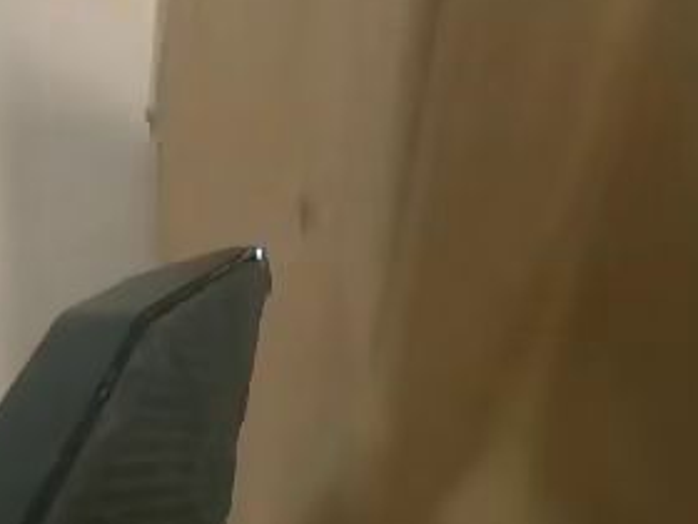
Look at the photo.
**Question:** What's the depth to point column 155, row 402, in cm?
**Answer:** 7.6 centimeters

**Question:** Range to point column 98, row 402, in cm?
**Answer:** 6.9 centimeters

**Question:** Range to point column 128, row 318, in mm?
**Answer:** 78 millimeters

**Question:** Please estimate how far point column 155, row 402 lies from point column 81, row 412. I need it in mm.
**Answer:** 8 millimeters

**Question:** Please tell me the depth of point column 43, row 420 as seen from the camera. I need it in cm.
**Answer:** 6.9 centimeters

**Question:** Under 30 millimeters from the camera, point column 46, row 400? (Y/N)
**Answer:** N

